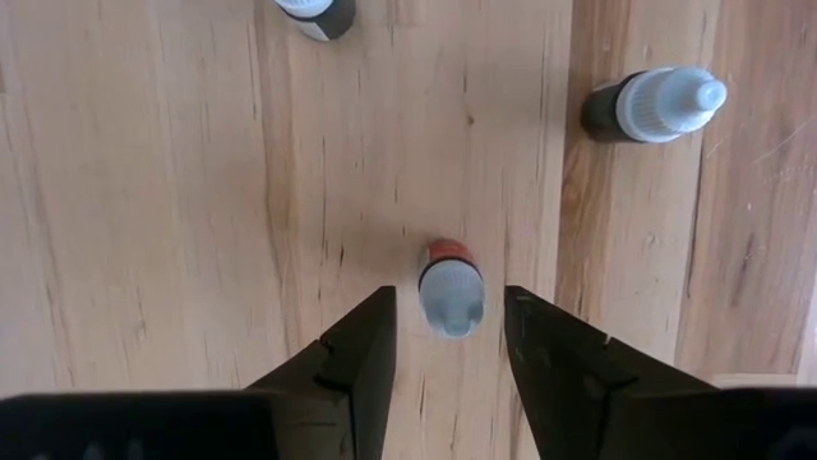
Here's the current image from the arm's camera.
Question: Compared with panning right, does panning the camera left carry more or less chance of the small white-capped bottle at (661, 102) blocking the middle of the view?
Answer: less

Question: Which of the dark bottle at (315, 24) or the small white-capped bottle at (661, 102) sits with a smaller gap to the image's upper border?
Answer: the dark bottle

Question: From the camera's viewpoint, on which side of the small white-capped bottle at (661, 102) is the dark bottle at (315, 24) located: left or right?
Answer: left

